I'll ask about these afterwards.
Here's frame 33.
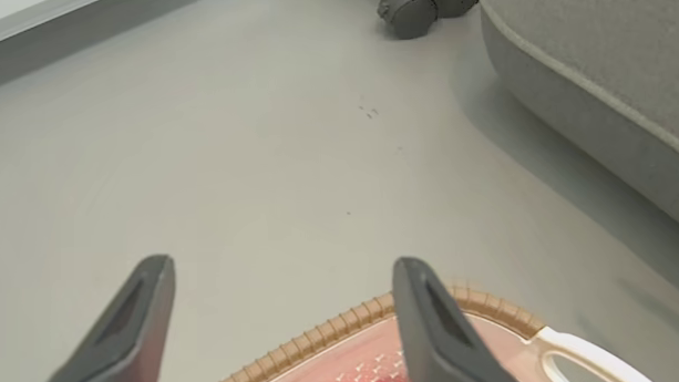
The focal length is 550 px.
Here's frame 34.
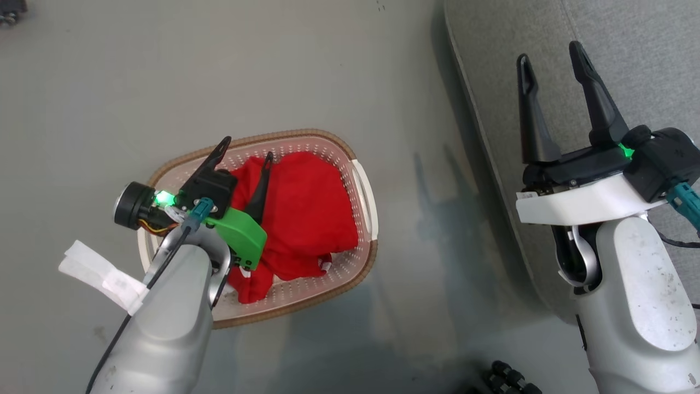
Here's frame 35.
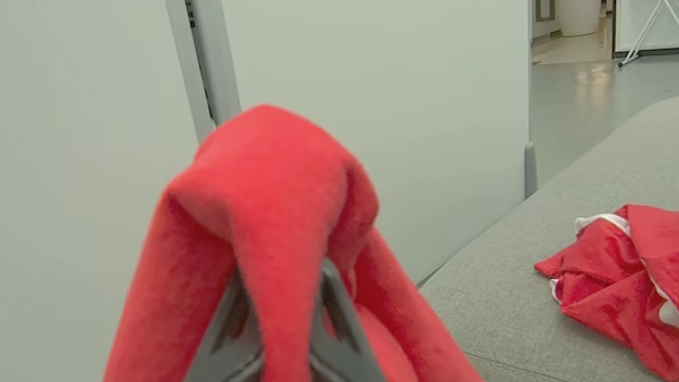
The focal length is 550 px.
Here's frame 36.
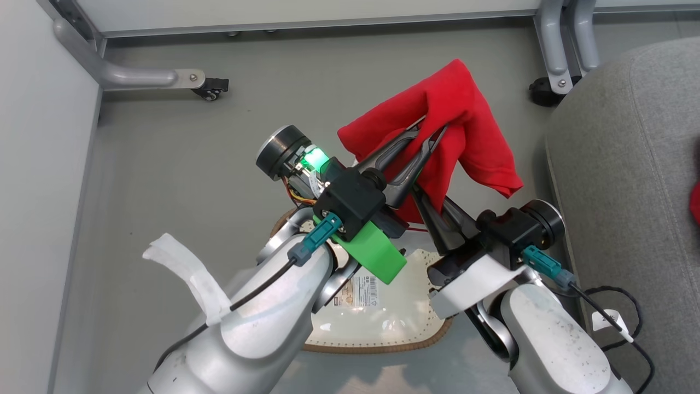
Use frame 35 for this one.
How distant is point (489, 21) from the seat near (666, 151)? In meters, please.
0.536 m.
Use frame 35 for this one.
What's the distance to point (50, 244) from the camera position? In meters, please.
0.565 m.
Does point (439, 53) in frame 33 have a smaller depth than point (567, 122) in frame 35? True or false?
True.
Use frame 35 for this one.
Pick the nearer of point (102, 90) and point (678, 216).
Point (678, 216).
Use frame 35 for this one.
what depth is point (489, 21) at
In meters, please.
1.261 m.
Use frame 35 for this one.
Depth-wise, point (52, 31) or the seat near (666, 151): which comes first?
Point (52, 31).
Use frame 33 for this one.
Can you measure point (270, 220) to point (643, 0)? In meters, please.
0.298 m.
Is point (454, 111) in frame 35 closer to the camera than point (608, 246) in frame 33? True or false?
False.
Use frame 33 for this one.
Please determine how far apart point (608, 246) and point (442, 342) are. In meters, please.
0.447 m.
